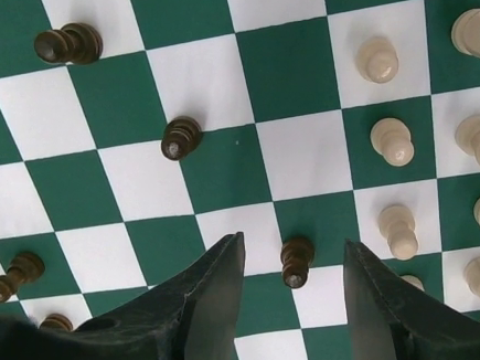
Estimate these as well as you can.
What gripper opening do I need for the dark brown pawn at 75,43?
26 mm.

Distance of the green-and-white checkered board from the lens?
171 mm.

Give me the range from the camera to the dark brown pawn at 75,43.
160 mm.

